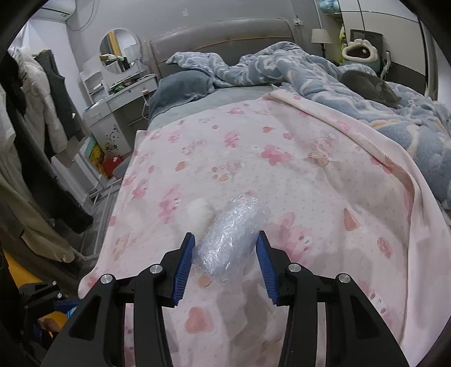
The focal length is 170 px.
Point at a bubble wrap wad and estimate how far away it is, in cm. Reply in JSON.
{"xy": [221, 254], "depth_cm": 10.1}
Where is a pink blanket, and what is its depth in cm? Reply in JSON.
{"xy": [353, 207], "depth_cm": 17.9}
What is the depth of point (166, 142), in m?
0.46
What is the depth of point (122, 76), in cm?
121.9
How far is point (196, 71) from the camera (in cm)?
86.4
